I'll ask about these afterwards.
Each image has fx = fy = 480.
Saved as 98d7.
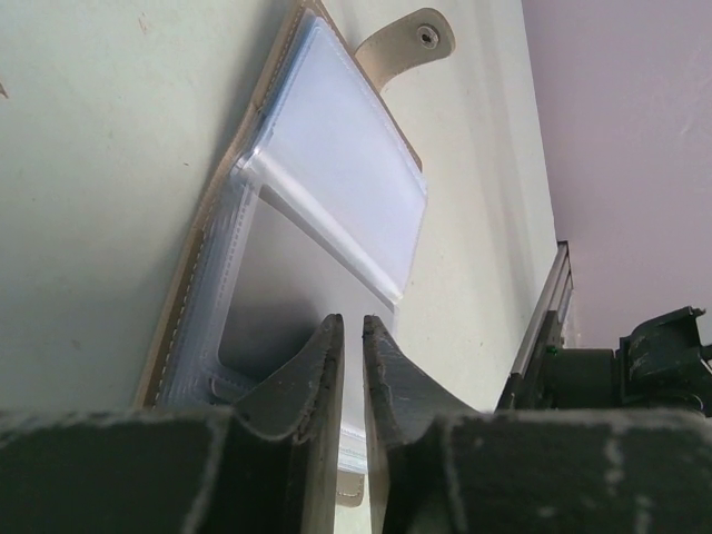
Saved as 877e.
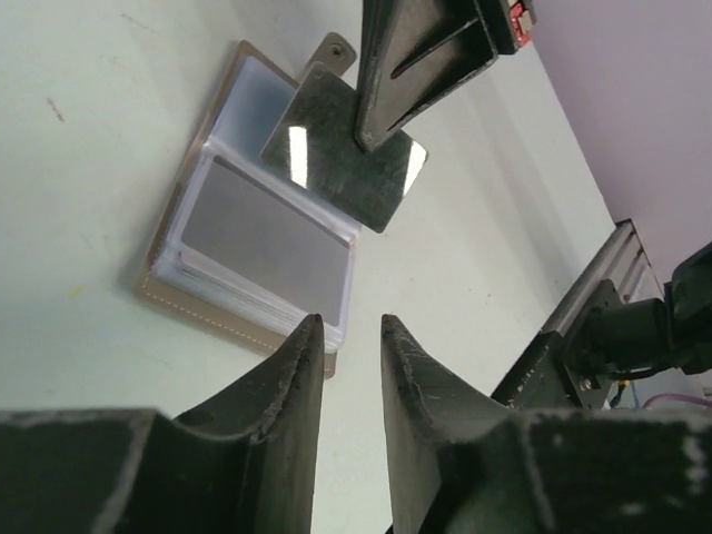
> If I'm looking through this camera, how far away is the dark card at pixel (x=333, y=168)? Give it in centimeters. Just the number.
24.4
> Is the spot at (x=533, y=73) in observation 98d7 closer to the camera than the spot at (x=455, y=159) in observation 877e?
no
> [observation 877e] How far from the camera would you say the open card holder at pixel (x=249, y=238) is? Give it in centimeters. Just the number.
21.5
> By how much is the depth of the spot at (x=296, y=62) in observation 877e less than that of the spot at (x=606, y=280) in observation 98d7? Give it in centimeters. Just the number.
41.7
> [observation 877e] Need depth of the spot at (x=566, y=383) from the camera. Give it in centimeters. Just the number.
40.5
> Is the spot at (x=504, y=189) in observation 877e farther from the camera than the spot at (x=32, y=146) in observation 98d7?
yes
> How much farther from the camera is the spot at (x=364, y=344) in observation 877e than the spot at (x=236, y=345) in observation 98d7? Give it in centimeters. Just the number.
14.8
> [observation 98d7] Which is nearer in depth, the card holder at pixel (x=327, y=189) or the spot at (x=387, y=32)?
card holder at pixel (x=327, y=189)
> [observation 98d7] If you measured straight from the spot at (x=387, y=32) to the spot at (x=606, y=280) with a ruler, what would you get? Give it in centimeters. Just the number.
64.3
